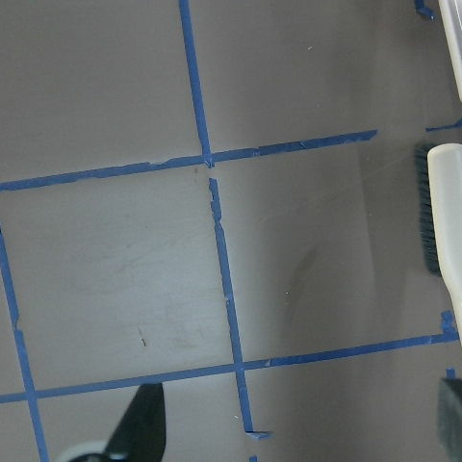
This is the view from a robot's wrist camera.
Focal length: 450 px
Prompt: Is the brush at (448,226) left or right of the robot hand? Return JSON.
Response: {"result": "right"}

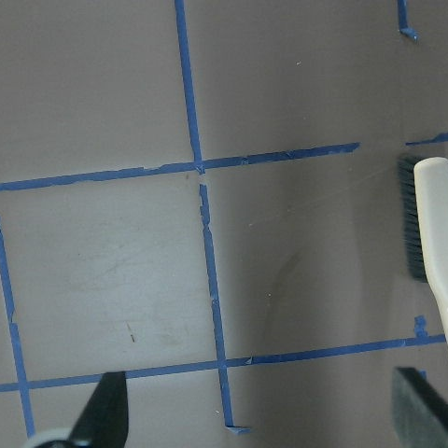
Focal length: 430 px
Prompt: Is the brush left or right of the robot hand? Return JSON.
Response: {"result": "right"}

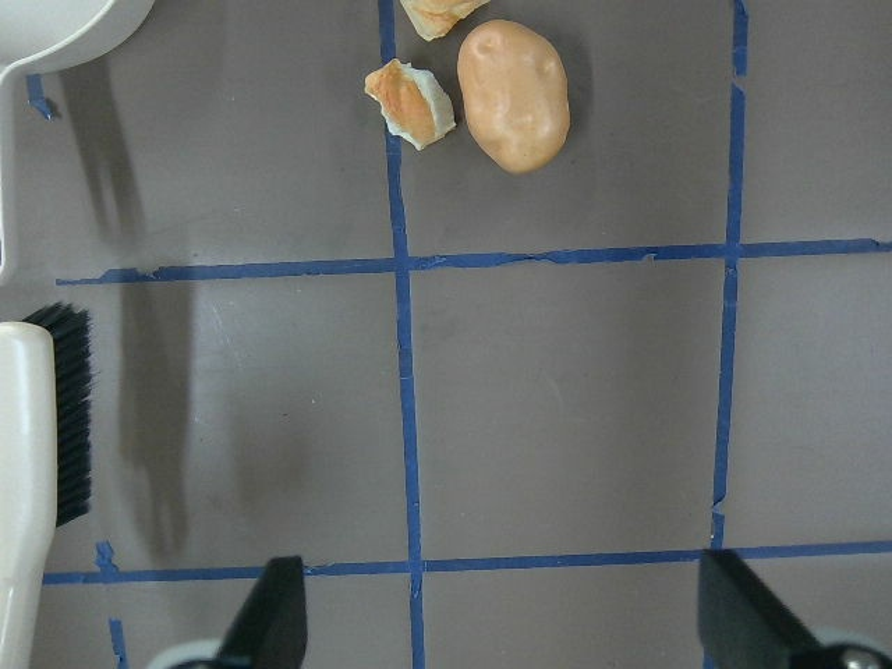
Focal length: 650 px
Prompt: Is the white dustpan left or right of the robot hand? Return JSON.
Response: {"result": "left"}

